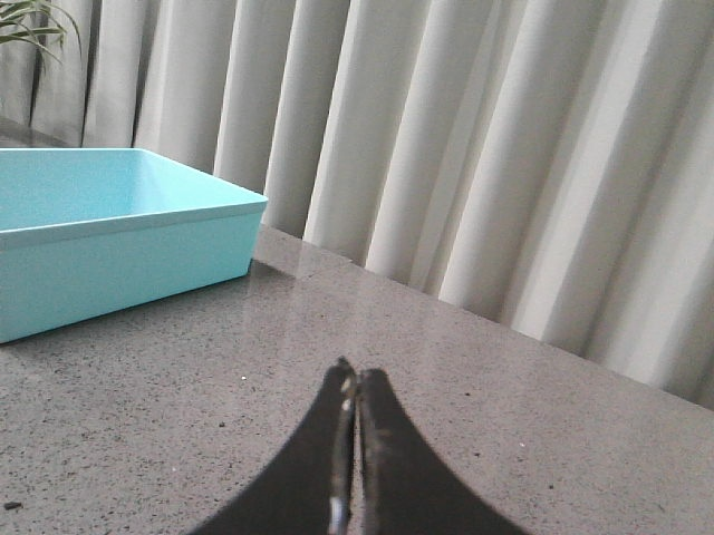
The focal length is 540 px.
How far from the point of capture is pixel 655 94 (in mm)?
588

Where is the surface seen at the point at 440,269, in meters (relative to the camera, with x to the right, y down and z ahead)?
(0.108, 0.018, 0.752)

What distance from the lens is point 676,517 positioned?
1.377 ft

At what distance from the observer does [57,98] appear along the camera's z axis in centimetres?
109.9

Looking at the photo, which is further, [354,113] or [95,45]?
[95,45]

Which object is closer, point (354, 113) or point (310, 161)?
point (354, 113)

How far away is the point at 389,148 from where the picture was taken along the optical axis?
765 mm

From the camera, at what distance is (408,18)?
702 mm

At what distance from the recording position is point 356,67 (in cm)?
71.6

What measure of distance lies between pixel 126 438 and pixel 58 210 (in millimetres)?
411

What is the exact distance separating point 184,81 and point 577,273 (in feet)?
2.241

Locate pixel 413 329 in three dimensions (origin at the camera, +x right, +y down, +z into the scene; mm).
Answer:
(60, 86, 635)

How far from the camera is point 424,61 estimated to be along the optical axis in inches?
26.83

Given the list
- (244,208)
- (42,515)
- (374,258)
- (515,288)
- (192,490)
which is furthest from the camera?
(374,258)

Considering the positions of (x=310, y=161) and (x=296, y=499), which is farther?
(x=310, y=161)

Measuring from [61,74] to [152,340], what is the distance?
2.702 ft

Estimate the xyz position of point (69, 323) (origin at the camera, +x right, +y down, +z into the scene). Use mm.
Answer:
(-257, 60, 485)

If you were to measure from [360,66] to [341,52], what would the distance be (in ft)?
0.108

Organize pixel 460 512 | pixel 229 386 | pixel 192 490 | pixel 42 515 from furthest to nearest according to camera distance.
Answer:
pixel 229 386 > pixel 192 490 > pixel 42 515 > pixel 460 512

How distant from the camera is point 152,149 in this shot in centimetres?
100.2

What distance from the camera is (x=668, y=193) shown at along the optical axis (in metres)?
0.615

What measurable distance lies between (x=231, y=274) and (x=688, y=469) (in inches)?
19.61

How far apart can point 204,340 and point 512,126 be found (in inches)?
16.63
